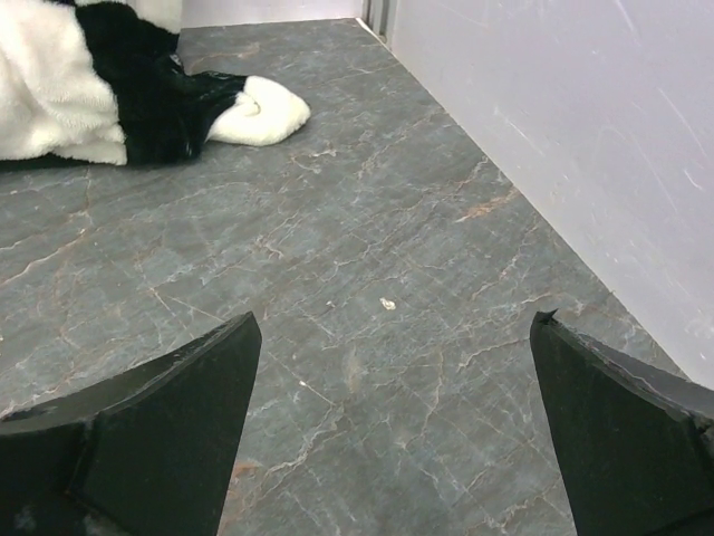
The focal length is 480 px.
Seen from the camera, the point at 250,307 lies at a depth of 28.1 centimeters.
In this image, the depth of the point at 483,173 is roughly 38.4 centimeters.
Going straight from the point at 250,307 to the point at 649,313 covers 27.6 centimeters.
